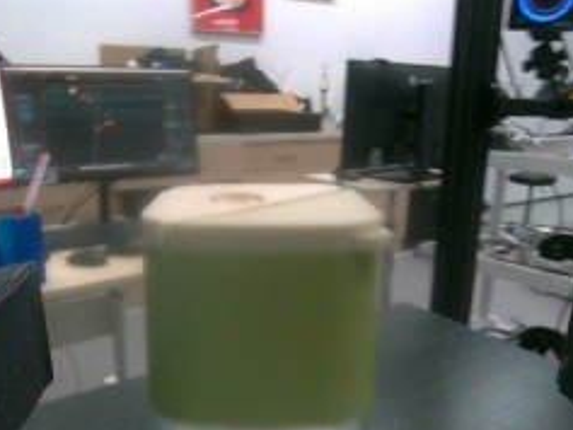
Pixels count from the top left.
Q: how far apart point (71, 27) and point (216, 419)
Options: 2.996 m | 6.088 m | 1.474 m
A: 2.996 m
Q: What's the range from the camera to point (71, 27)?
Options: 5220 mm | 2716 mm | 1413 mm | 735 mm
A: 2716 mm
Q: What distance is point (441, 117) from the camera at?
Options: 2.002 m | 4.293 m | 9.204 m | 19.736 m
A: 2.002 m
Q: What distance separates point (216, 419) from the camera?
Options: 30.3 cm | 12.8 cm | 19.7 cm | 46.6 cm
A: 12.8 cm
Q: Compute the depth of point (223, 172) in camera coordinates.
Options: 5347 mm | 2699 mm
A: 2699 mm
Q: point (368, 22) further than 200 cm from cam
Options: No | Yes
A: Yes
